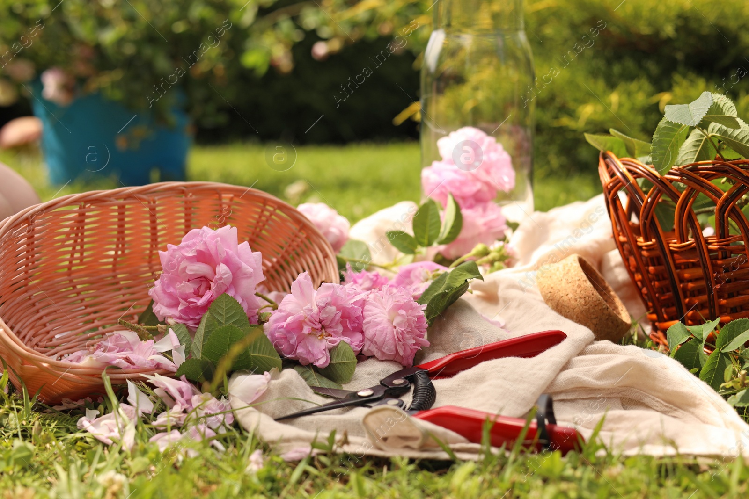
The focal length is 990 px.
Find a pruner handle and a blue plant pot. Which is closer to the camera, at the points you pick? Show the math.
Pruner handle: pixel (500, 428), depth ≈ 57.0 cm
Blue plant pot: pixel (109, 141), depth ≈ 152.1 cm
Comparison: 57.0 < 152.1
Closer: pruner handle
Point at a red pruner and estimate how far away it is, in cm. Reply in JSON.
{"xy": [462, 415], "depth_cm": 57.3}
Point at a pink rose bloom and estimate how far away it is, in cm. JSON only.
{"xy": [207, 276], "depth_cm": 65.9}
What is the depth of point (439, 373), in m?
0.655
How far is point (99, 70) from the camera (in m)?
1.471
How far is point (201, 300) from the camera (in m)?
0.653
